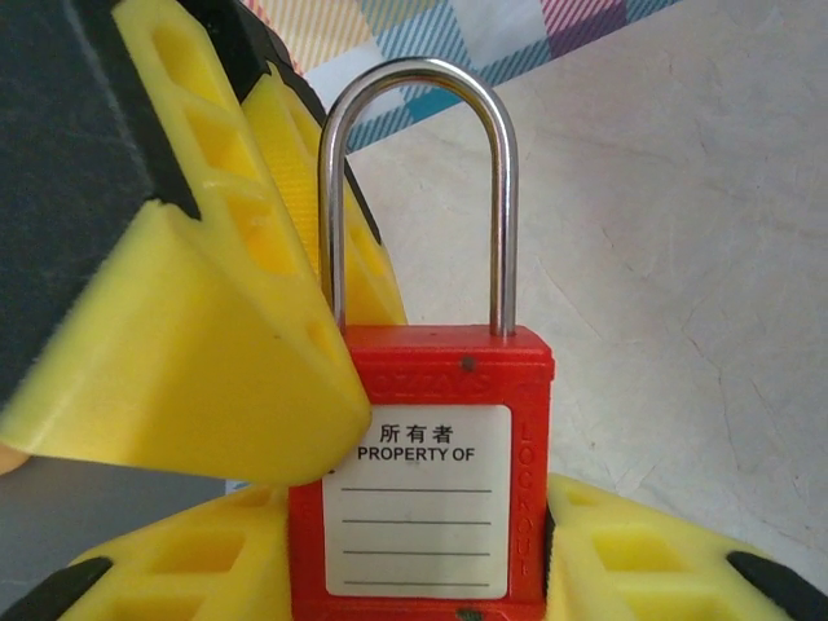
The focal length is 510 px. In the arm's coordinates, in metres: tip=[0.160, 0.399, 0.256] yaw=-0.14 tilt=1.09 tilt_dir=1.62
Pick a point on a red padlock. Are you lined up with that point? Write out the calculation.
Red padlock: at (434, 492)
Where the gripper would land, going straight down: (416, 504)
Error right in the image: about 0.010 m
Error up in the image: about -0.004 m
Image right, in the arm's axes = (cos(yaw), sin(yaw)) = (cos(-0.14), sin(-0.14)) = (0.990, -0.140)
Image up, in the arm's axes = (-sin(yaw), cos(yaw)) = (0.140, 0.990)
Move = error right * image right + error up * image up = 0.010 * (0.990, -0.140) + (-0.004) * (0.140, 0.990) = (0.009, -0.005) m
Goal = tip + move = (0.160, 0.399) + (0.009, -0.005) = (0.169, 0.394) m
Length of the move = sqrt(0.009^2 + (-0.005)^2) = 0.010 m
Lined up (within 0.02 m)? 0.010 < 0.02, so yes
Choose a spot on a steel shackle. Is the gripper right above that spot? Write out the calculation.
Steel shackle: at (503, 207)
Where the gripper would land, going straight down: (416, 504)
Error right in the image: about 0.026 m
Error up in the image: about 0.038 m
Image right, in the arm's axes = (cos(yaw), sin(yaw)) = (cos(-0.14), sin(-0.14)) = (0.990, -0.140)
Image up, in the arm's axes = (-sin(yaw), cos(yaw)) = (0.140, 0.990)
Move = error right * image right + error up * image up = 0.026 * (0.990, -0.140) + 0.038 * (0.140, 0.990) = (0.031, 0.034) m
Goal = tip + move = (0.160, 0.399) + (0.031, 0.034) = (0.191, 0.433) m
Length of the move = sqrt(0.031^2 + 0.034^2) = 0.046 m
Lined up (within 0.02 m)? 0.046 >= 0.02, so no
